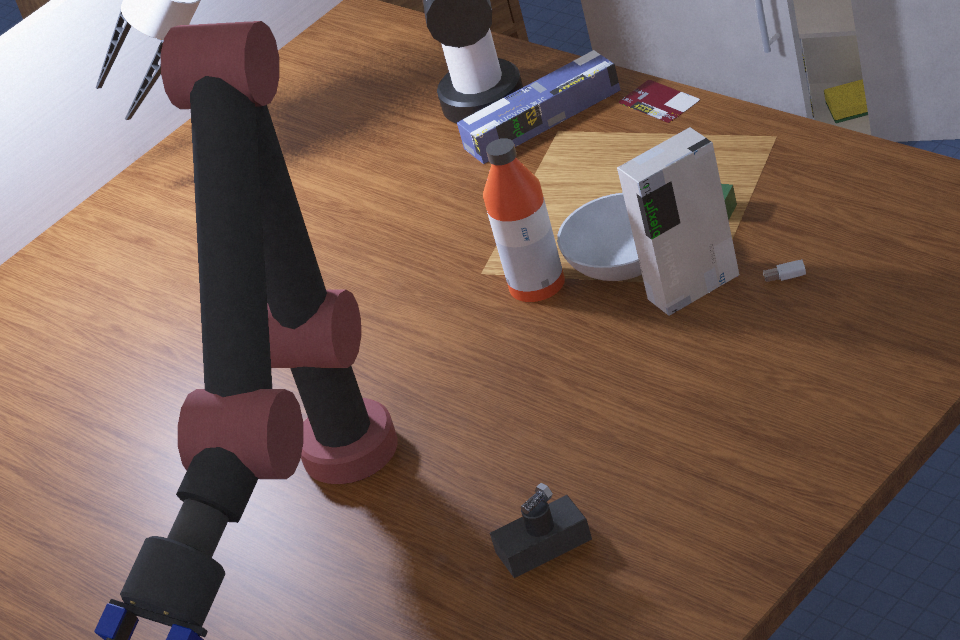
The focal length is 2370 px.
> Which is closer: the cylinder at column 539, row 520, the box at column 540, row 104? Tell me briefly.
The cylinder, it seems.
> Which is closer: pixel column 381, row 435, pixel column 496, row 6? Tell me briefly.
Pixel column 381, row 435, it seems.
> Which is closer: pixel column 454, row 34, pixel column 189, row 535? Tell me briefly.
Pixel column 189, row 535, it seems.
